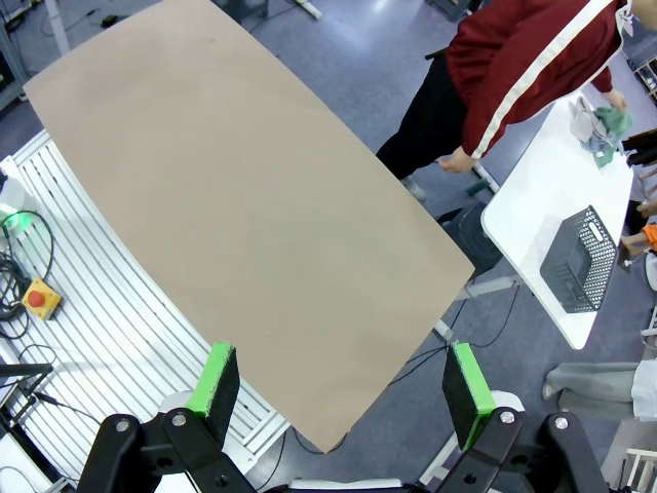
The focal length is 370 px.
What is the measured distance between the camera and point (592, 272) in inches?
42.48

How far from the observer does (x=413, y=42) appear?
237.8 cm

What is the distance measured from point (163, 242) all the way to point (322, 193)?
372mm

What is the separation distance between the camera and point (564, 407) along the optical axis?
1893 millimetres

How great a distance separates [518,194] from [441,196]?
1.012 metres

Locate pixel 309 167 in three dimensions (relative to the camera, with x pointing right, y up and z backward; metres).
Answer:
(-0.049, 0.204, -0.858)

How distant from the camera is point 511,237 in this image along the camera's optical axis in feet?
3.348

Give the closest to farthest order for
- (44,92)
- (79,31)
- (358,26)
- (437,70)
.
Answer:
1. (44,92)
2. (437,70)
3. (79,31)
4. (358,26)

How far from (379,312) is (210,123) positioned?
58.7cm

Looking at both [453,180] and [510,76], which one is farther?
[453,180]

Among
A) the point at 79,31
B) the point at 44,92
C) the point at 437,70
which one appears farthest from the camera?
the point at 79,31

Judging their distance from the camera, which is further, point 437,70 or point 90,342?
point 437,70

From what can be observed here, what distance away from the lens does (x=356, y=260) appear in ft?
2.750

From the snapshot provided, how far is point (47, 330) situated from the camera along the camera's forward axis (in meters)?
0.706

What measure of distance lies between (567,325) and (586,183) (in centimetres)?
62.0

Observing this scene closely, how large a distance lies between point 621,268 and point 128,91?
359.6cm

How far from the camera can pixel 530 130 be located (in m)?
2.528

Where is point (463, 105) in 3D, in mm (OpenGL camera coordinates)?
(407, 457, -1028)

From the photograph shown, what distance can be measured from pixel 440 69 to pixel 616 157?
113.4 cm

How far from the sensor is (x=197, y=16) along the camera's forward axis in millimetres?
873

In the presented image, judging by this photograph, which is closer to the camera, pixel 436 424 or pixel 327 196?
pixel 327 196

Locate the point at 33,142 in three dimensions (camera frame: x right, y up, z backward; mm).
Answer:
(-847, 321, -783)

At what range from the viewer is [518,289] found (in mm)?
2099
